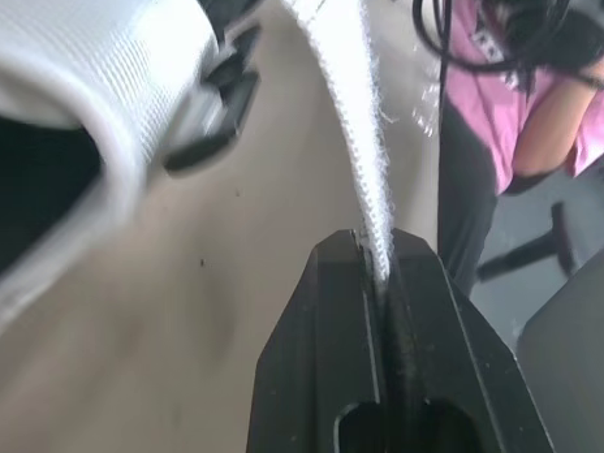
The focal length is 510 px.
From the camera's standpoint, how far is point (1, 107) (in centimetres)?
8.0

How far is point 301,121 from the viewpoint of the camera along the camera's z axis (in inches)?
10.36

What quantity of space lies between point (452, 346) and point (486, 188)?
2.606 feet

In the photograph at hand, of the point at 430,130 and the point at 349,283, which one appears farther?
the point at 430,130

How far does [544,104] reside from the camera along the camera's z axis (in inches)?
38.37

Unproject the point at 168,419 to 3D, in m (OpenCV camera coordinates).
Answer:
(-0.035, 0.051, 0.138)

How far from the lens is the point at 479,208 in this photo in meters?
0.787

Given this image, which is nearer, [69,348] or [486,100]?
[69,348]

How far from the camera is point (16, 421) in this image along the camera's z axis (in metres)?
0.117

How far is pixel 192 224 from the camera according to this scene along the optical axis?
181 millimetres

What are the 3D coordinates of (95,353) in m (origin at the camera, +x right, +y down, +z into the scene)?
(-0.054, 0.033, 0.135)

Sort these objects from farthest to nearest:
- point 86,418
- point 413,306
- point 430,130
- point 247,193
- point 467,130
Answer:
point 467,130
point 430,130
point 247,193
point 86,418
point 413,306

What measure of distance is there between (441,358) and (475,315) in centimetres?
1.0

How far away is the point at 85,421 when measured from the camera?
12.5 cm

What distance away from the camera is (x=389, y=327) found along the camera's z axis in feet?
0.220

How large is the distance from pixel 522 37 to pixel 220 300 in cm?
27.0

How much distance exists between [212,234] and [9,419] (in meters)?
0.086

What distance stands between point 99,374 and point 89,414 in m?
0.010

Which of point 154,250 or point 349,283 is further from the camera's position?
point 154,250

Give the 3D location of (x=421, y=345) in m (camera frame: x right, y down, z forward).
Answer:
(0.014, 0.014, 0.062)

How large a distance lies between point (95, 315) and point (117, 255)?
0.021m

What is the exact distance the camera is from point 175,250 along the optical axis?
0.170 m

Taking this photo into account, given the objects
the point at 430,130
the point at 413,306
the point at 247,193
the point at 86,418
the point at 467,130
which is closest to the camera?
the point at 413,306
